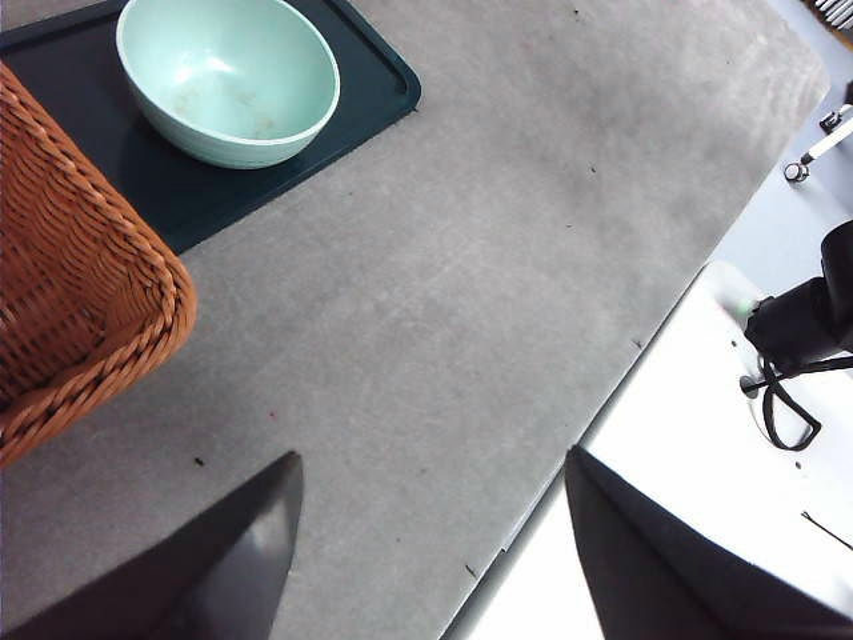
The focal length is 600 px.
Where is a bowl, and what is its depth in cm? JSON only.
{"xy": [228, 79], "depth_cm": 39.8}
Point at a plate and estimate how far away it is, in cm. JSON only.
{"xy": [375, 74], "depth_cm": 46.3}
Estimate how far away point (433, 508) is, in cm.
34.7
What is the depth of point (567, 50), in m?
0.582
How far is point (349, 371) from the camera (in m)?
0.360
